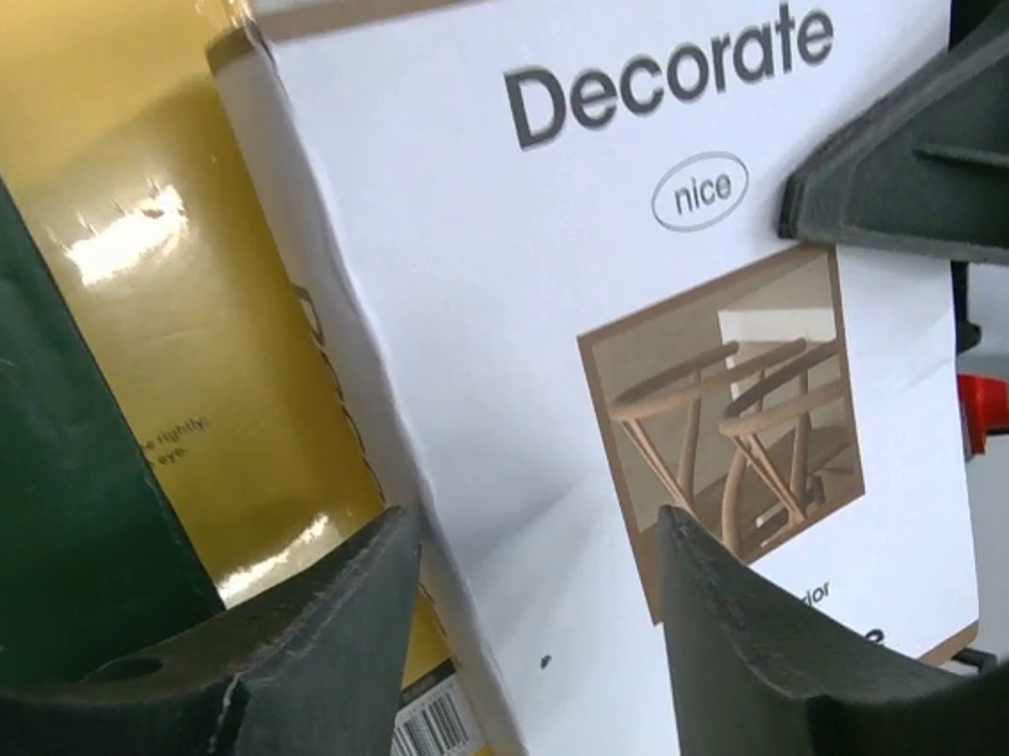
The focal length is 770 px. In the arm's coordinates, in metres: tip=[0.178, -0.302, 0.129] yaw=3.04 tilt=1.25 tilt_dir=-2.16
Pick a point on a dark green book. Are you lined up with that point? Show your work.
Dark green book: at (8, 566)
Going straight down, the gripper lands at: (472, 522)
Offset right in the picture ≈ -0.063 m
Offset up in the picture ≈ -0.008 m
Picture right, in the arm's axes = (cos(yaw), sin(yaw)) = (cos(3.04), sin(3.04)) = (-0.995, 0.101)
Picture up, in the arm's axes = (-sin(yaw), cos(yaw)) = (-0.101, -0.995)
Move = offset right × picture right + offset up × picture up = -0.063 × (-0.995, 0.101) + (-0.008) × (-0.101, -0.995) = (0.063, 0.002) m
New position = tip + move = (0.178, -0.302) + (0.063, 0.002) = (0.241, -0.300) m
Length of the move = √(0.063² + 0.002²) = 0.063 m
Lined up (within 0.02 m)? 0.063 ≥ 0.02, so no
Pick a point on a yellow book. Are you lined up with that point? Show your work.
Yellow book: at (75, 68)
Going straight down, the gripper lands at: (472, 522)
Offset right in the picture ≈ -0.063 m
Offset up in the picture ≈ 0.085 m
Picture right, in the arm's axes = (cos(yaw), sin(yaw)) = (cos(3.04), sin(3.04)) = (-0.995, 0.101)
Picture up, in the arm's axes = (-sin(yaw), cos(yaw)) = (-0.101, -0.995)
Move = offset right × picture right + offset up × picture up = -0.063 × (-0.995, 0.101) + 0.085 × (-0.101, -0.995) = (0.054, -0.091) m
New position = tip + move = (0.178, -0.302) + (0.054, -0.091) = (0.232, -0.393) m
Length of the move = √(0.054² + (-0.091)²) = 0.106 m
Lined up (within 0.02 m)? 0.106 ≥ 0.02, so no
